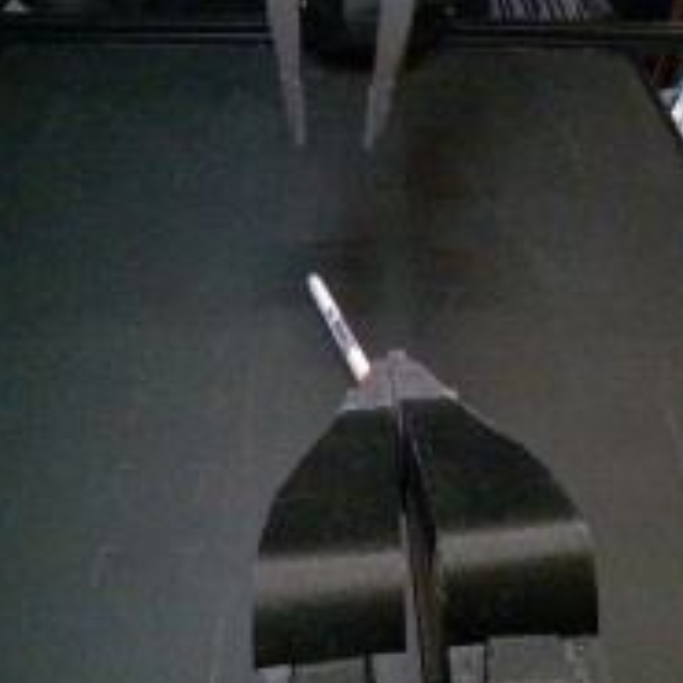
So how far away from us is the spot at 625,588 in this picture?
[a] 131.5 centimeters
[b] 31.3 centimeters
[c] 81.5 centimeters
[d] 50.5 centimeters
[b]
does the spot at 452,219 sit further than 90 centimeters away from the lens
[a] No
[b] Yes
[a]
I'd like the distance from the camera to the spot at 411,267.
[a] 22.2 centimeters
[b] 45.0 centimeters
[b]
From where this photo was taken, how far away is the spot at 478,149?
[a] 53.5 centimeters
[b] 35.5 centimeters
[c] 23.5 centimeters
[a]
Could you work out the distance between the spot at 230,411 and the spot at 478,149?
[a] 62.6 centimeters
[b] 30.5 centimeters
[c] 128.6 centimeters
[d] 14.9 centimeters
[b]
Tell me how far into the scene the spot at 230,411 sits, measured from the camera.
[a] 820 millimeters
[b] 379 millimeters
[b]
